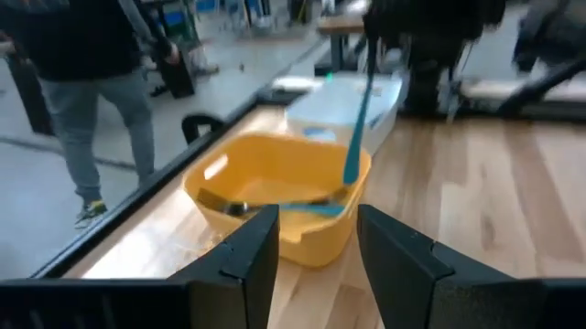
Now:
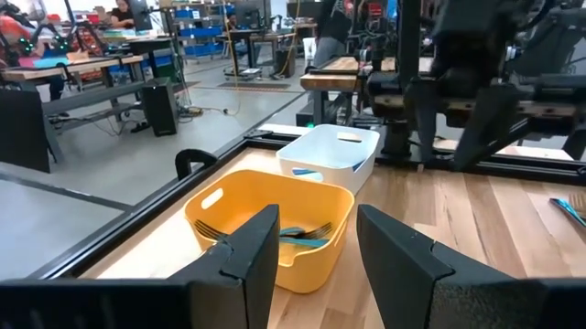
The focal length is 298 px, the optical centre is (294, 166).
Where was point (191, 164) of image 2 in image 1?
[199, 129]
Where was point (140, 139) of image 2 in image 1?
[160, 102]
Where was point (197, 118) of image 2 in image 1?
[214, 76]
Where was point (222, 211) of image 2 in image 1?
[229, 179]
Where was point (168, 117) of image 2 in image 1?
[184, 78]
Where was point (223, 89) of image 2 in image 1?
[239, 42]
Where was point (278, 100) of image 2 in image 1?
[295, 50]
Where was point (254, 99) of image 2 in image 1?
[270, 51]
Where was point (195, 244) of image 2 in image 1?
[201, 215]
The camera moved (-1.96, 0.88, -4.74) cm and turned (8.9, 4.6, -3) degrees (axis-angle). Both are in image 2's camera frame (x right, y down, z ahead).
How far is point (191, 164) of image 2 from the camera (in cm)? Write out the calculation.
In image 1: (199, 129)
Lens distortion: small
With the camera's turn undone = (199, 129) rotated by (-8.9, -4.6, 3) degrees = (174, 169)
Shift in x = 174 - 191 = -17 px
Pixels from centre = 174 - 294 = -120 px
Depth = (focal length × move right - pixels from centre × move ahead) / shift = (298 × (-1.96) - (-120) × (-4.74)) / (-17) = (-584.08 - 568.8) / (-17) = -1152.88 / (-17) = 67.8 cm
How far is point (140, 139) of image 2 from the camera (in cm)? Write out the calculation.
In image 1: (160, 102)
Lens distortion: small
With the camera's turn undone = (160, 102) rotated by (-8.9, -4.6, 3) degrees = (136, 140)
Shift in x = 136 - 140 = -4 px, too small to triangulate
Estimated depth ≈ 344.9 cm
